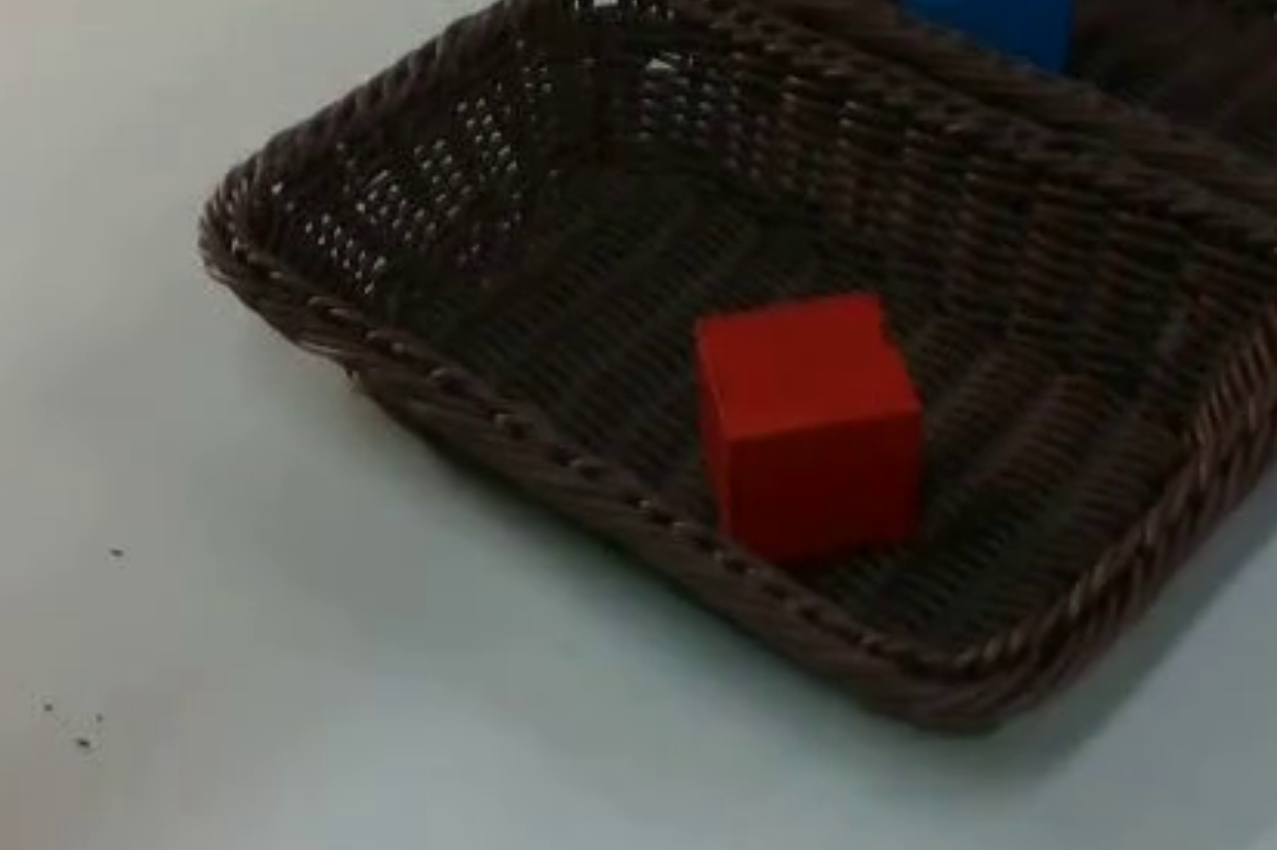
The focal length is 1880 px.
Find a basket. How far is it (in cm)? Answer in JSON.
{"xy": [629, 153], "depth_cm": 63.2}
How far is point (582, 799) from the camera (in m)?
0.479
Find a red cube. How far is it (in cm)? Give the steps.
Location: (805, 391)
Endpoints: (791, 303), (833, 556)
Size in the image = √((833 − 791)² + (556 − 303)²) = 256 px
Physical size ≈ 6.9 cm
Depth = focal length × physical size ÷ size in the image = 1880 × 6.9 ÷ 256 = 50.7 cm
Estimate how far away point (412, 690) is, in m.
0.506
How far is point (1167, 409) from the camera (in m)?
0.539
